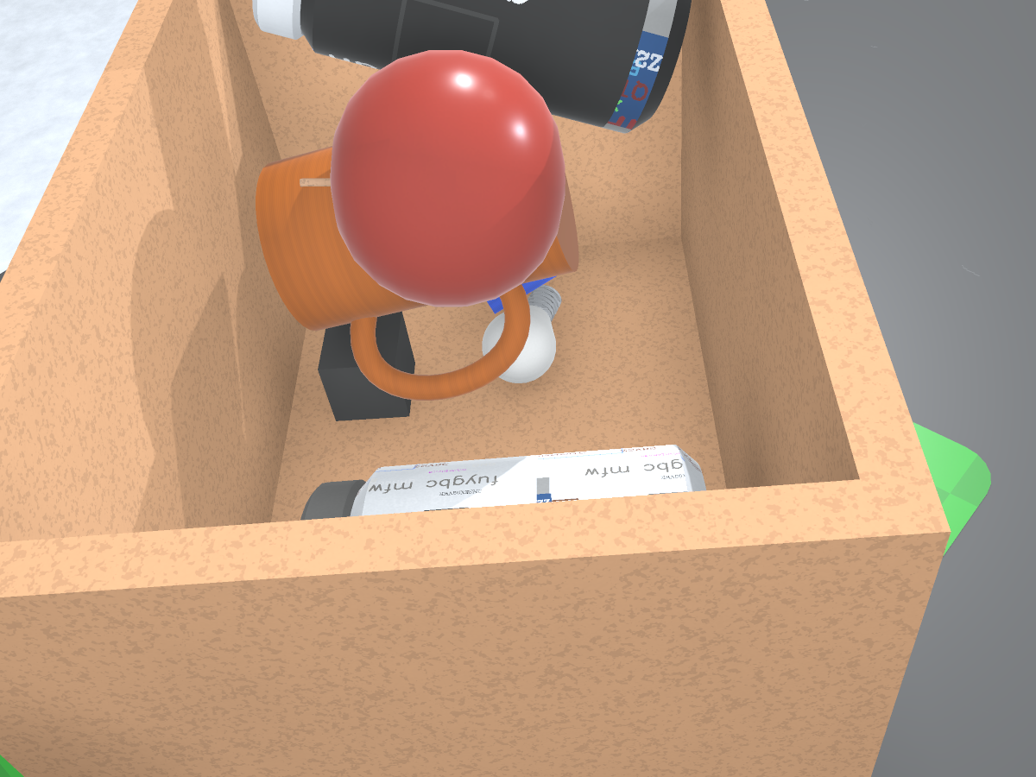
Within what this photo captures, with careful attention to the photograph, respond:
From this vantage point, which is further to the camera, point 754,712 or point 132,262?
point 132,262

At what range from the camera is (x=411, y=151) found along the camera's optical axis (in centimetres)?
29.0

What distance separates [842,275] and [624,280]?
0.26 meters

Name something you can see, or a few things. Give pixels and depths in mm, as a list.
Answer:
- cube (349, 378): 424 mm

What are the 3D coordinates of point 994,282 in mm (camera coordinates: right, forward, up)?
(207, 461, 46)

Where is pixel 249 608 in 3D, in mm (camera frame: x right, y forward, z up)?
(-50, 197, -41)

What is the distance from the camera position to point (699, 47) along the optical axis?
0.37 meters

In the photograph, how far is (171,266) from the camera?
33.2cm

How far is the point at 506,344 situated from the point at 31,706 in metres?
0.22

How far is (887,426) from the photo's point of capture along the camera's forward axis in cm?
19.8

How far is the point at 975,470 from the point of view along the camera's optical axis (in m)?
0.40

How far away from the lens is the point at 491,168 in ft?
0.96

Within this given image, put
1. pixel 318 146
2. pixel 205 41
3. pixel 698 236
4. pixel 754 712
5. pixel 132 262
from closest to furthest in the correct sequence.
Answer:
1. pixel 754 712
2. pixel 132 262
3. pixel 205 41
4. pixel 698 236
5. pixel 318 146

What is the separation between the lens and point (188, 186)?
0.35m

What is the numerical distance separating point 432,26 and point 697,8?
0.10 meters

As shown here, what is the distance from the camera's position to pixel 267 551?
0.636ft

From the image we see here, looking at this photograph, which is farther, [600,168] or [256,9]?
[600,168]

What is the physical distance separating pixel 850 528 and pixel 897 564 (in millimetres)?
13
